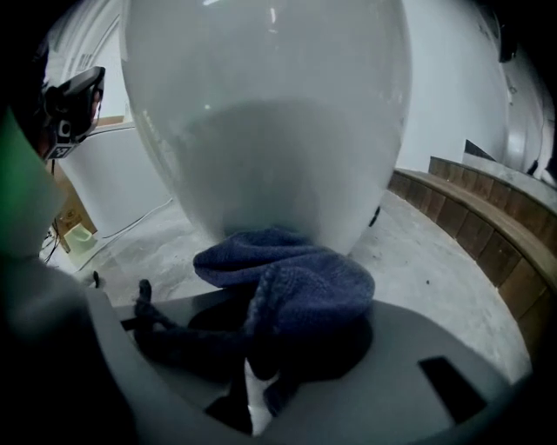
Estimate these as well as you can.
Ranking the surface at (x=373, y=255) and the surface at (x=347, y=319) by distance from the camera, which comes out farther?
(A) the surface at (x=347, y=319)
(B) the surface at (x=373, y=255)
B
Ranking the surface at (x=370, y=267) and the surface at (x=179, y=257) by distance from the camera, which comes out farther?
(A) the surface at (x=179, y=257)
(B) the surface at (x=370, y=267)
A
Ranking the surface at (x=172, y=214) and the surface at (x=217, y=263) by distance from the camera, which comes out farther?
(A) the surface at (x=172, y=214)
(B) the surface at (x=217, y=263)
A
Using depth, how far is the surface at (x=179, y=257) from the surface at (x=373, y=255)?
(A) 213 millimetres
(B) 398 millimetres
B
